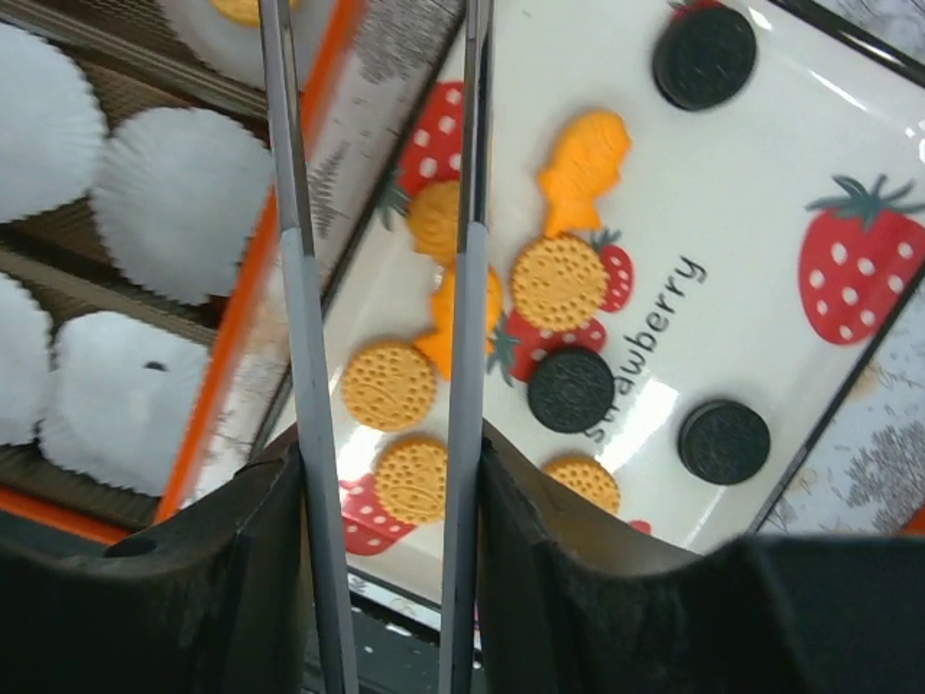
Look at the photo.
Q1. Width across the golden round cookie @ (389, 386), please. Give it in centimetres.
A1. 4.8cm.

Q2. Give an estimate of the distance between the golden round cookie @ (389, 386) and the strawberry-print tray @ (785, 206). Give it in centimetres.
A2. 22.3cm.

